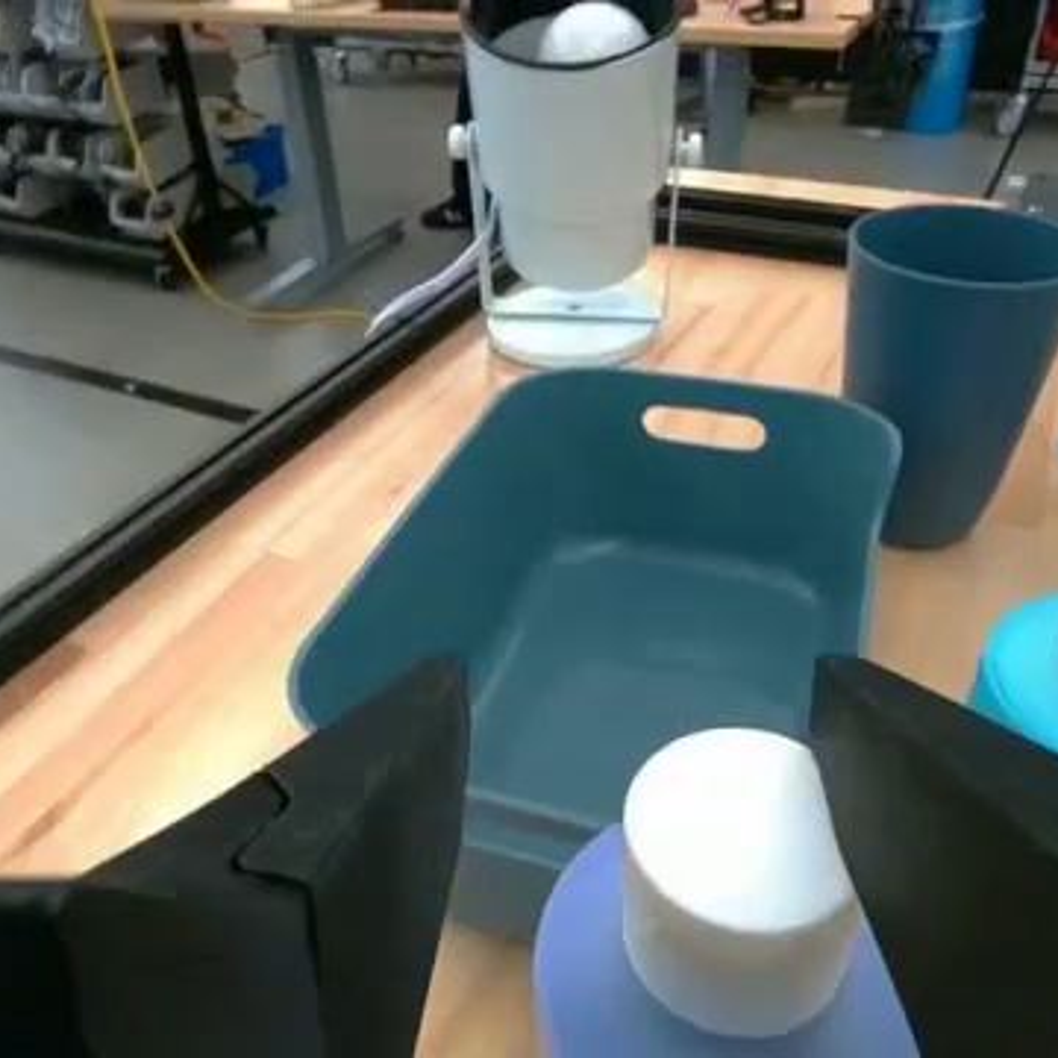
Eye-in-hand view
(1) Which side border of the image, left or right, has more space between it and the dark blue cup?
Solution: Left
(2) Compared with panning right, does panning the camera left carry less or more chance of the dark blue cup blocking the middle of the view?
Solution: Less
